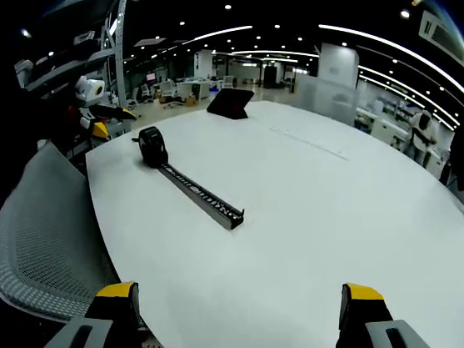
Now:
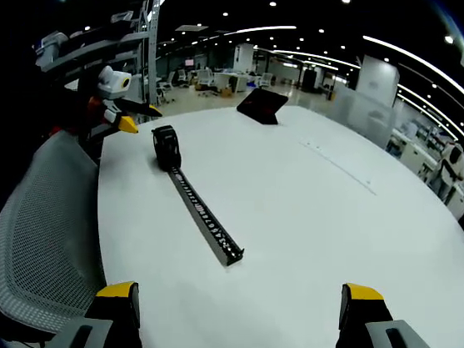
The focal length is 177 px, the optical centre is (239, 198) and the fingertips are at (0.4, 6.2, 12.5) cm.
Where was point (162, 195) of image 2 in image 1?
[157, 187]
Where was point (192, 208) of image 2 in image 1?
[187, 191]
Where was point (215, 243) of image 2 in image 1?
[215, 213]
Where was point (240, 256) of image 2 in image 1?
[241, 218]
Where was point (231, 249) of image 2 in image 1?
[232, 214]
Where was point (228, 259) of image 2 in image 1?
[231, 223]
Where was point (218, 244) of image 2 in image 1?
[219, 212]
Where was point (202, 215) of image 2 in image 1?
[199, 194]
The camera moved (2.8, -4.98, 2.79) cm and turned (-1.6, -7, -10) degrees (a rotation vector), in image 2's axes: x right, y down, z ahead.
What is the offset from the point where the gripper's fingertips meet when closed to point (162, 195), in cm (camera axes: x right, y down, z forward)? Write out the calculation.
In image 1: (157, 187)
Lens distortion: too large to triangulate
Depth ≈ 30.3 cm
Right of the camera ≈ -14.1 cm
Down from the camera ≈ -0.4 cm
From the fingertips = (right, down, depth) - fingertips = (-14.1, -0.4, 30.3) - (0.4, 6.2, 12.5) = (-14.5, -6.6, 17.8) cm
If I closed now, would that point be between the fingertips? no
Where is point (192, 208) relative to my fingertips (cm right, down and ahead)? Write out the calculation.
In image 1: (187, 191)
Lens distortion: small
Without the rotation = (187, 191) rotated by (1.6, 7, 10) degrees = (212, 179)
Disparity in y = 179 - 208 = -29 px
Pixels from centre = 179 - 198 = -19 px
Depth = (focal length * move down - pixels from centre * move ahead) / disparity = (177 * (-4.98) - (-19) * 2.79) / (-29) = (-881.46 - (-53.01)) / (-29) = -828.45 / (-29) = 28.6 cm
Right of the camera ≈ -7.9 cm
Down from the camera ≈ 1.7 cm
From the fingertips = (right, down, depth) - fingertips = (-7.9, 1.7, 28.6) - (0.4, 6.2, 12.5) = (-8.3, -4.5, 16.1) cm
If I closed now, would that point be between the fingertips? no
